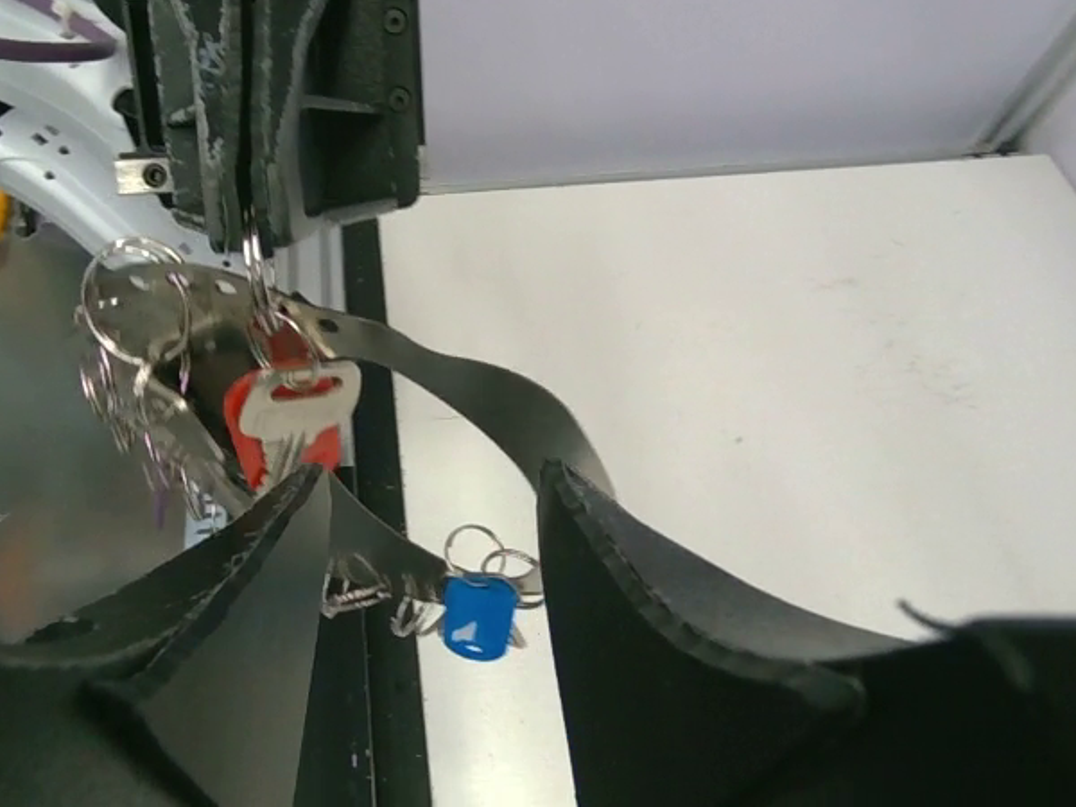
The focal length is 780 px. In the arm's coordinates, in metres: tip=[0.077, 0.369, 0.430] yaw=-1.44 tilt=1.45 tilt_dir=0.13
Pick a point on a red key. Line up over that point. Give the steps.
Red key: pixel (284, 416)
Going straight down, the gripper lands at: (434, 756)
Offset right in the picture: about -0.027 m
Offset up in the picture: about 0.008 m
Picture right, in the arm's axes = (cos(yaw), sin(yaw)) = (cos(-1.44), sin(-1.44)) = (0.130, -0.991)
Picture up, in the arm's axes = (-sin(yaw), cos(yaw)) = (0.991, 0.130)
Move = offset right * picture right + offset up * picture up = -0.027 * (0.130, -0.991) + 0.008 * (0.991, 0.130) = (0.004, 0.028) m
Target = tip + move = (0.077, 0.369) + (0.004, 0.028) = (0.081, 0.397) m
Length of the move = sqrt(0.004^2 + 0.028^2) = 0.028 m
Lined up before the move (within 0.02 m)? 0.028 >= 0.02, so no
